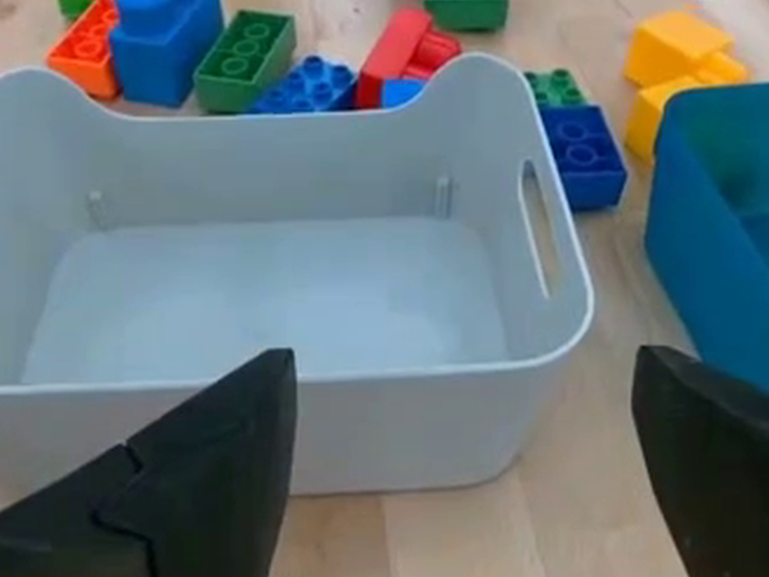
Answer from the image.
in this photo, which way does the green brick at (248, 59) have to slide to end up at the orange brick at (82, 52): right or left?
left

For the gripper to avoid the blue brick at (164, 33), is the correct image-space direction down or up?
down

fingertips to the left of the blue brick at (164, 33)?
no

